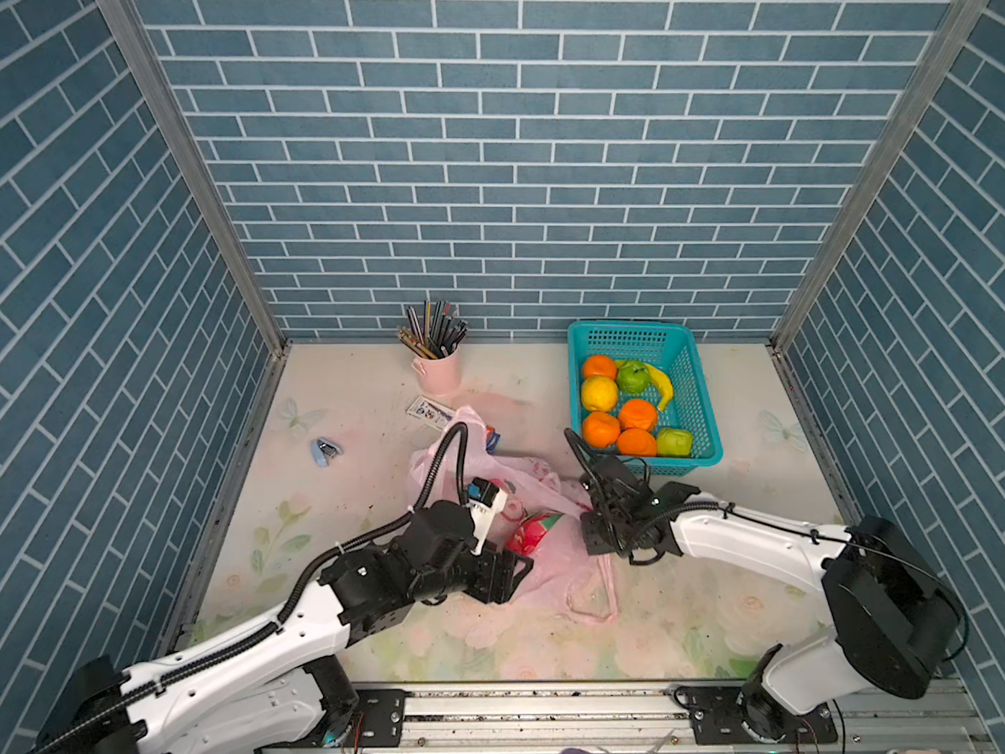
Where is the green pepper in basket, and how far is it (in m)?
(634, 375), 1.097 m
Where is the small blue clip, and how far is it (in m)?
(322, 449), 1.023 m
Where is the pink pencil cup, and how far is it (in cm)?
(437, 377), 108.1 cm
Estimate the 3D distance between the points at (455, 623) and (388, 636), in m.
0.106
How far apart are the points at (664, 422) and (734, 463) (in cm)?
15.3
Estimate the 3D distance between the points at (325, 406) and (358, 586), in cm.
63.1
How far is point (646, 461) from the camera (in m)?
0.766
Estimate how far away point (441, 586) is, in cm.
62.8
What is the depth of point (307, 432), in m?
1.076
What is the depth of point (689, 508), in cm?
59.2
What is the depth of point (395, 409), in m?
1.108
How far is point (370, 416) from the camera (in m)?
1.096
